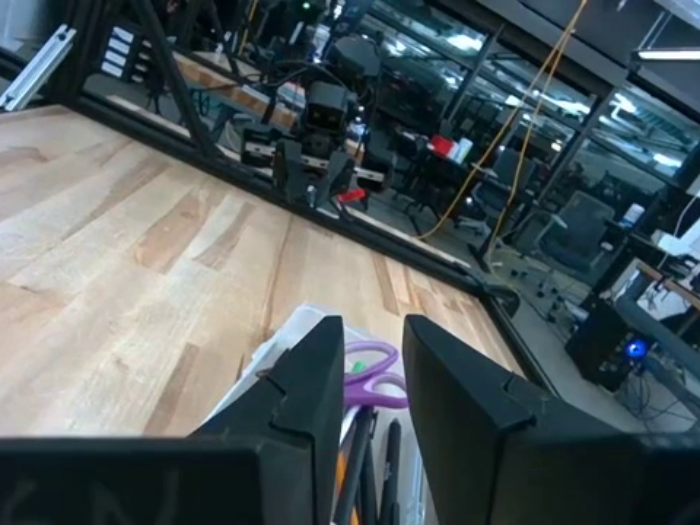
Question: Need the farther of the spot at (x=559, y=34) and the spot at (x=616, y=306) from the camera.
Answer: the spot at (x=559, y=34)

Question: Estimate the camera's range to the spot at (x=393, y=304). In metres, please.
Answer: approx. 0.63 m

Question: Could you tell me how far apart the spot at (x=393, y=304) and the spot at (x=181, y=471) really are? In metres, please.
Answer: approx. 0.60 m

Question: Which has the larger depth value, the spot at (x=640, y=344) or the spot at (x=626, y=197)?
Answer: the spot at (x=626, y=197)

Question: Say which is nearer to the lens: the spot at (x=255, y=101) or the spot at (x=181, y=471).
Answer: the spot at (x=181, y=471)

